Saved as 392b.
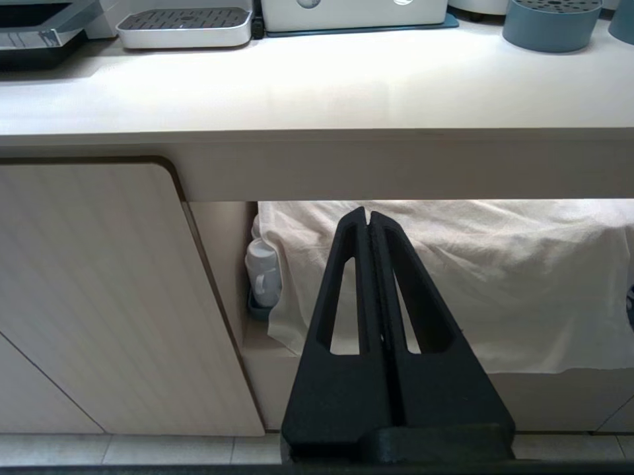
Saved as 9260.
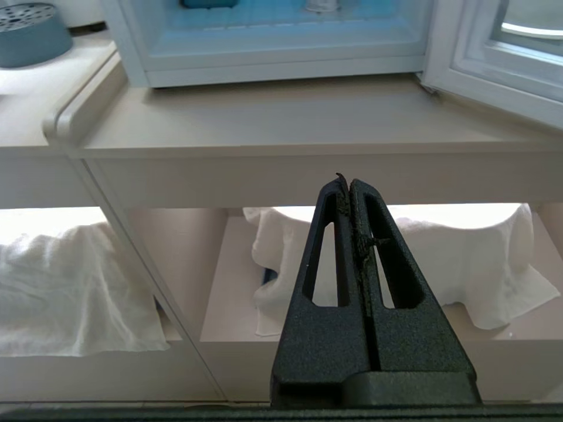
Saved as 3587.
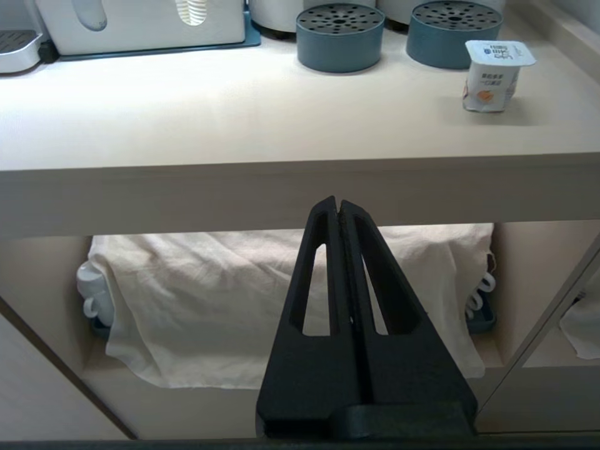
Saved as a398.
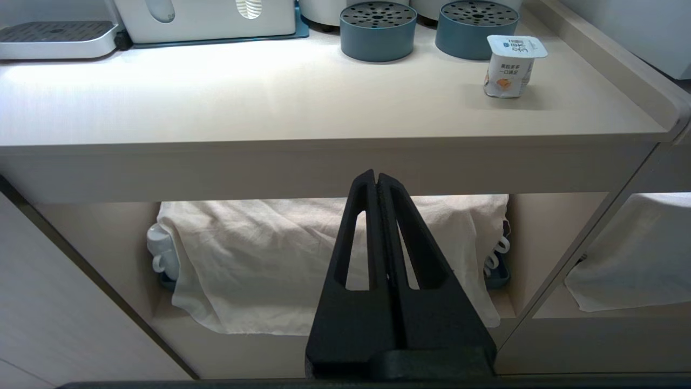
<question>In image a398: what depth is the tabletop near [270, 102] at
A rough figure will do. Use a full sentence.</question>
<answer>Along the camera's viewing axis, the tabletop near [270, 102] is 46 cm out.</answer>
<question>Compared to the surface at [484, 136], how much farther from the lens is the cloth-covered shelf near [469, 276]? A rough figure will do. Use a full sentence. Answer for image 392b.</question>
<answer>The depth of the cloth-covered shelf near [469, 276] exceeds that of the surface at [484, 136] by 32 cm.</answer>
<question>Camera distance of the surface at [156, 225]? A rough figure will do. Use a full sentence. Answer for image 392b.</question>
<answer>The z-distance from the camera to the surface at [156, 225] is 56 cm.</answer>
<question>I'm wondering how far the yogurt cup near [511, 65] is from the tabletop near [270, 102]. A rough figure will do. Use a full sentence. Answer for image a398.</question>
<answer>The Euclidean distance from the tabletop near [270, 102] to the yogurt cup near [511, 65] measures 30 cm.</answer>
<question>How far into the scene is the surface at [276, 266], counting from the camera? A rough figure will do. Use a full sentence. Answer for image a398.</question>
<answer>The surface at [276, 266] is at a depth of 76 cm.</answer>
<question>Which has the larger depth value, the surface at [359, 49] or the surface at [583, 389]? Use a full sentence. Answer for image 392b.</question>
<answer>Of the two, the surface at [359, 49] and the surface at [583, 389], the farther is the surface at [583, 389].</answer>
